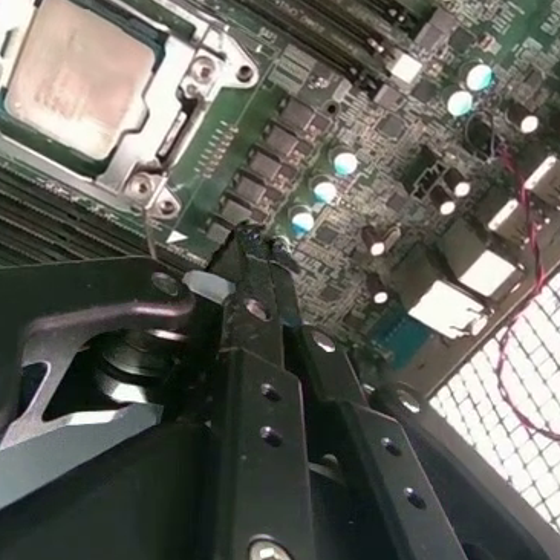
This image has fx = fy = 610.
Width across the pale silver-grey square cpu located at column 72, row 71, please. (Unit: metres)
It's about 0.04 m across.
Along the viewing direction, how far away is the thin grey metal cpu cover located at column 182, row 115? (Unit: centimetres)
20 cm from the camera.
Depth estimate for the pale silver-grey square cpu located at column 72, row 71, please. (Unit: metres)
About 0.19 m.
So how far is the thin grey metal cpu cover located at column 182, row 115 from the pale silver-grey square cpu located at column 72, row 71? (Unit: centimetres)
The distance is about 4 cm.
